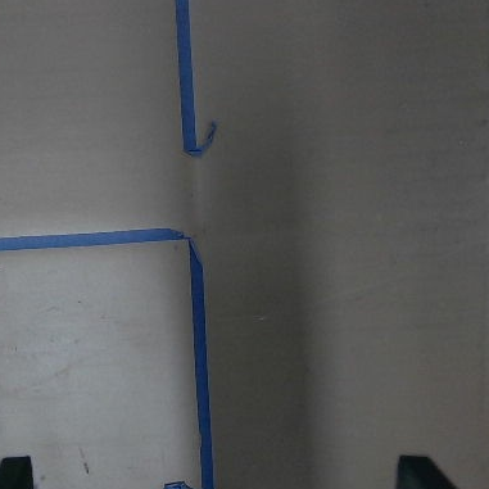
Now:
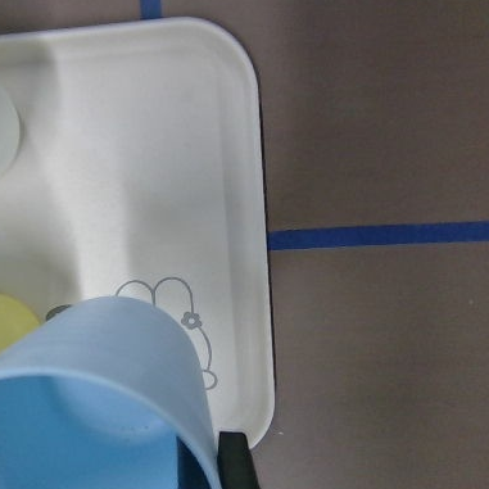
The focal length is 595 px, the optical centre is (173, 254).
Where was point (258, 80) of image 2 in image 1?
out of view
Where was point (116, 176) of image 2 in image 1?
out of view
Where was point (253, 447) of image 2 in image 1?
out of view
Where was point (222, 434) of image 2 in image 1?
on the gripper
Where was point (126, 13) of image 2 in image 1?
out of view
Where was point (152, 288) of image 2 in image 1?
out of view
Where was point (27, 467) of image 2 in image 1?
out of view
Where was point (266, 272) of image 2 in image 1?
out of view
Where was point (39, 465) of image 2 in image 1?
out of view
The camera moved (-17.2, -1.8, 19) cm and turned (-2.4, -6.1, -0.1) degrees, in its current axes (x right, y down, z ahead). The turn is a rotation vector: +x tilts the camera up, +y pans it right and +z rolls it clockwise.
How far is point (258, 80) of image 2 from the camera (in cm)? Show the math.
Same point in image 1: out of view, so can't triangulate
Estimated depth ~ 28.7 cm
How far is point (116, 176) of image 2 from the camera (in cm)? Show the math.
Same point in image 1: out of view, so can't triangulate
Estimated depth ~ 30.0 cm
